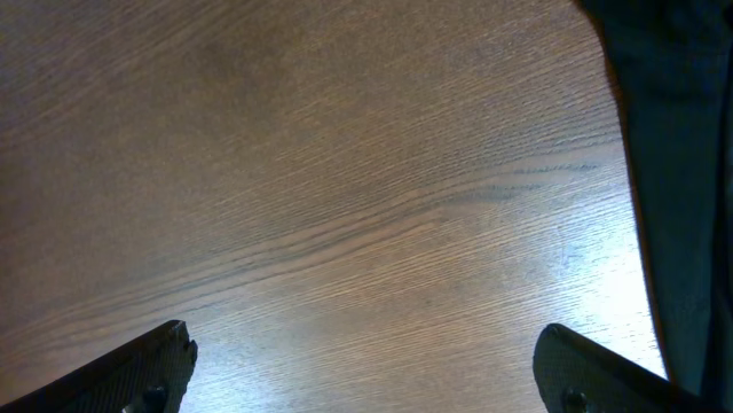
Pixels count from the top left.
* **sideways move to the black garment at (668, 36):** right by 16 centimetres
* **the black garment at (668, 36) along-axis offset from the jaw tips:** 14 centimetres
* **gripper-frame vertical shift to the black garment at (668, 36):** up by 7 centimetres
